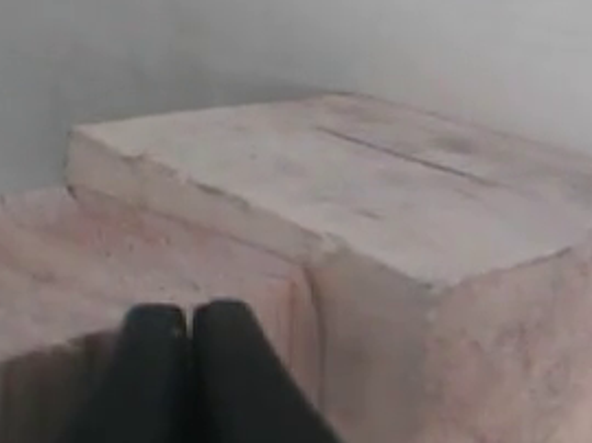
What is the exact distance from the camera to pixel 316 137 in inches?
7.82

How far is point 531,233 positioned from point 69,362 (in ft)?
0.24

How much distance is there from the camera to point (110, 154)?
0.18 metres

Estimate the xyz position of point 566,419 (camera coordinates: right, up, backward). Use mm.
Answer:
(40, -29, -174)

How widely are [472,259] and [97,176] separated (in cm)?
6.5

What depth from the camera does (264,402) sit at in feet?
0.31

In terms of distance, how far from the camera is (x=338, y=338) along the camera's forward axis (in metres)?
0.15

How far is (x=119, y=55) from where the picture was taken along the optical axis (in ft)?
0.97

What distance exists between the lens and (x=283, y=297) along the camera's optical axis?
0.15m

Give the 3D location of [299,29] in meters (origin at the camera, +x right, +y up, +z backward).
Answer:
(0.001, 0.044, -0.248)

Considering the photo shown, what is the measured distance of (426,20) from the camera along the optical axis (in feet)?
0.73

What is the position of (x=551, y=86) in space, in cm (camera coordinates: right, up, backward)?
(4.8, 2.6, -20.8)

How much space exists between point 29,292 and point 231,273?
1.09 inches

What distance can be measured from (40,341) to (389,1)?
0.437ft

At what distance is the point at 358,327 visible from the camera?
146 mm

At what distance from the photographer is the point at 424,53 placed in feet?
0.74
